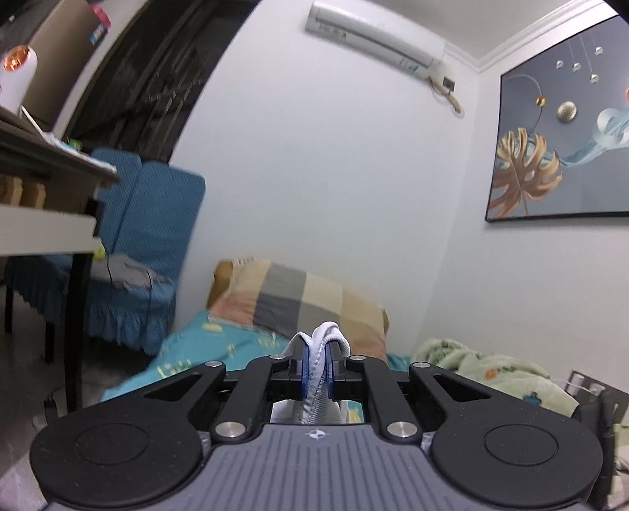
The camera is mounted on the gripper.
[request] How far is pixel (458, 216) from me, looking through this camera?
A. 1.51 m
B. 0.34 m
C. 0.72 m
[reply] A
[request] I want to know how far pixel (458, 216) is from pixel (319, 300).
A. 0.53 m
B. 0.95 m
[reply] B
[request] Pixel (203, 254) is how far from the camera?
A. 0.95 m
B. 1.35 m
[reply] B
